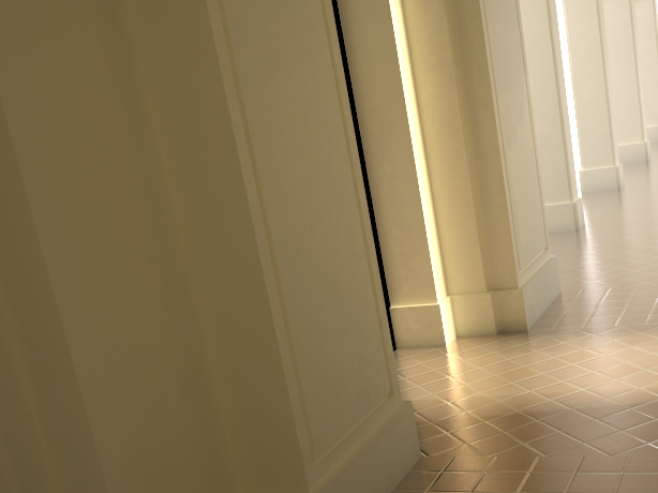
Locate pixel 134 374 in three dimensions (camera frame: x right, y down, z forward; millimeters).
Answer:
(-948, 630, 4648)

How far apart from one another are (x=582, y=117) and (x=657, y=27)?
791 cm

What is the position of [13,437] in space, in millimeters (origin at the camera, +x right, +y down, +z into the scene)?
(-1430, 874, 4336)

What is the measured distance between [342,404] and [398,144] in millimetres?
3848

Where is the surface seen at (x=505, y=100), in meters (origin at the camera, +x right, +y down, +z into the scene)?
(1.71, -1.41, 9.15)

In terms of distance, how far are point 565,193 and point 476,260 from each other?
5.31 meters

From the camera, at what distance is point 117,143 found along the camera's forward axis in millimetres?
4742

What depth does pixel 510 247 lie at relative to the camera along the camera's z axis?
901 centimetres

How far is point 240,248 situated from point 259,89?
33.3 inches

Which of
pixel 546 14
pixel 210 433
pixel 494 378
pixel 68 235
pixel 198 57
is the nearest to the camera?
pixel 68 235

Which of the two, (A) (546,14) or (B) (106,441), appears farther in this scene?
(A) (546,14)

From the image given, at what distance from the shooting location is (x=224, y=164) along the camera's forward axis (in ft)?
16.1

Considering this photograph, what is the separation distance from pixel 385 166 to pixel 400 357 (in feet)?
5.97

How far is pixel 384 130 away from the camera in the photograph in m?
8.90

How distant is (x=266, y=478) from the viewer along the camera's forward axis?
523 centimetres

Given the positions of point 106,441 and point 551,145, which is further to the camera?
point 551,145

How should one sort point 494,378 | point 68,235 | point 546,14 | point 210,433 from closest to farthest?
point 68,235
point 210,433
point 494,378
point 546,14

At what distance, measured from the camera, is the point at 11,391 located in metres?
4.36

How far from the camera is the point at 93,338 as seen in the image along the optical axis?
14.5 ft

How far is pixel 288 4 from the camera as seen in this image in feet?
17.9

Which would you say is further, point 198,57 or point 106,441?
point 198,57

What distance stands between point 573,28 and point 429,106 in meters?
9.17

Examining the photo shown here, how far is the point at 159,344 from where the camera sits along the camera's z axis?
484 cm
